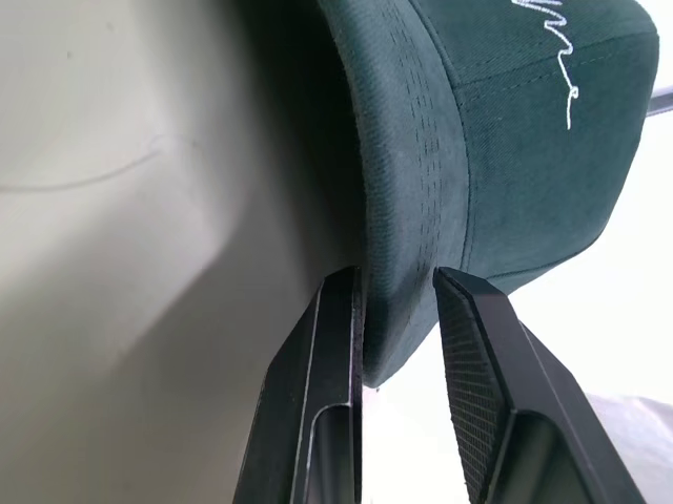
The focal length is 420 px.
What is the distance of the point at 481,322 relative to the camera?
71 millimetres

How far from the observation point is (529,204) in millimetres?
147

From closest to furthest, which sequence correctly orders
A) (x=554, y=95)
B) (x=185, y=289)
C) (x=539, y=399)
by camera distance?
(x=539, y=399) → (x=185, y=289) → (x=554, y=95)

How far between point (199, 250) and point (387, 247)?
0.136ft

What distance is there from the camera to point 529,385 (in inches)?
2.42

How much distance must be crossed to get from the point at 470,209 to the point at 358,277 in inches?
2.73

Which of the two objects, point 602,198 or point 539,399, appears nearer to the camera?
point 539,399

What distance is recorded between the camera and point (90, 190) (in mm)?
73

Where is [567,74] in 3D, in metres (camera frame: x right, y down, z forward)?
(0.077, -0.058, 0.134)

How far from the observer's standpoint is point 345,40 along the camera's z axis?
0.071 metres

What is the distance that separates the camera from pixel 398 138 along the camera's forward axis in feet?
0.247

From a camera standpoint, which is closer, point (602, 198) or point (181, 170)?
point (181, 170)

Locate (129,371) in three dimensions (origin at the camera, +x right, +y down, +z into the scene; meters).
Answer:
(-0.036, 0.021, 0.073)

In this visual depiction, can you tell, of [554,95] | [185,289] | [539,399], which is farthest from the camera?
[554,95]

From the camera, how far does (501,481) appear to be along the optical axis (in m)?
0.063

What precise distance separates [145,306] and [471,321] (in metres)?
0.060

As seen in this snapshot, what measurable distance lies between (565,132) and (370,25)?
9.9cm

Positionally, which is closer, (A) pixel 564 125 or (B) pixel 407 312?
(B) pixel 407 312

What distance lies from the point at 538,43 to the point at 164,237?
0.128 meters

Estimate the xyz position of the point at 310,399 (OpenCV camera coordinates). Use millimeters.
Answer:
(-3, 22, 61)

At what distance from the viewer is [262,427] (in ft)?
0.196

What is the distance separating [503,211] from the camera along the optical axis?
0.143m

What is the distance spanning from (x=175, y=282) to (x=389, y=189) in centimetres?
4.7
